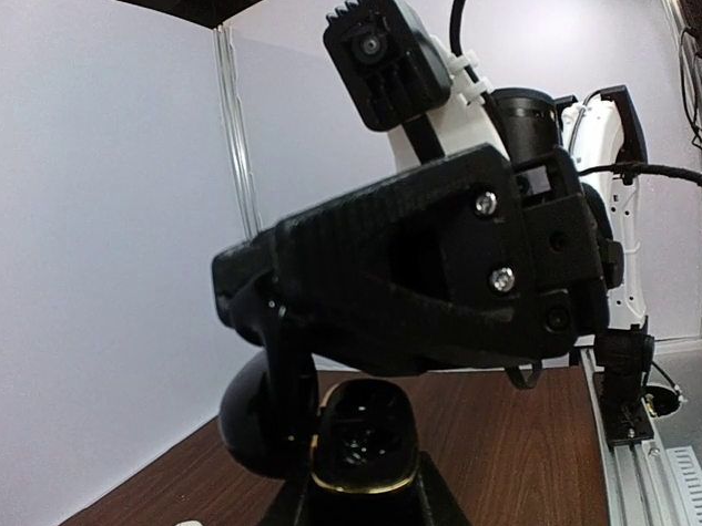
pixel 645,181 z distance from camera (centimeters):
52.8
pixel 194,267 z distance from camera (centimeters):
76.2
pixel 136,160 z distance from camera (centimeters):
65.0
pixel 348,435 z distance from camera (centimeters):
7.3
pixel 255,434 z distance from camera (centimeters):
6.8
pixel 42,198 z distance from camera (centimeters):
47.1
